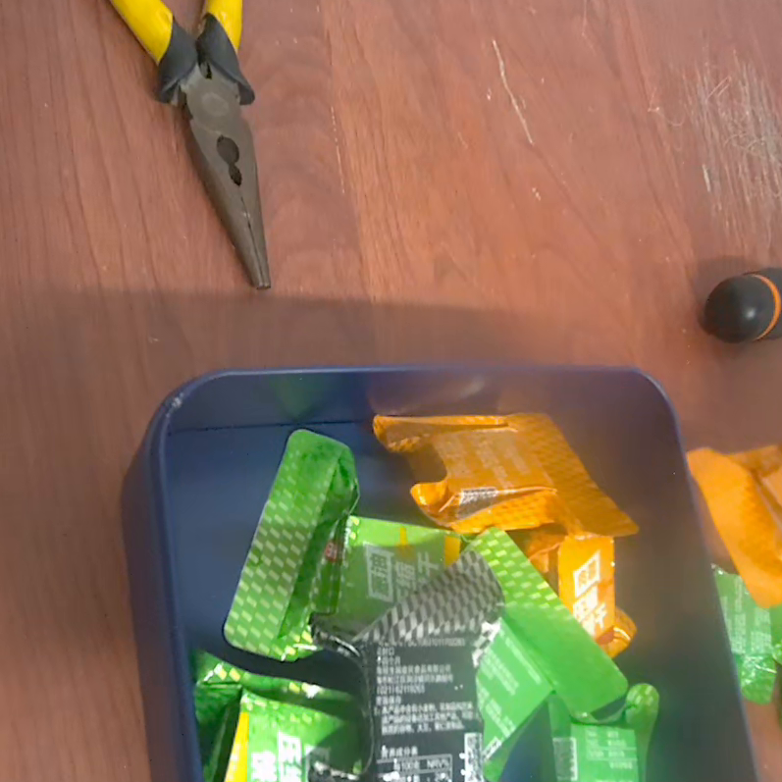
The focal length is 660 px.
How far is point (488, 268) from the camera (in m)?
0.296
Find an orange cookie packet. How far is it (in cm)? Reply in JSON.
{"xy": [500, 473], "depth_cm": 23.5}
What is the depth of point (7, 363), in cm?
19.3
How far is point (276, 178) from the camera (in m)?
0.252
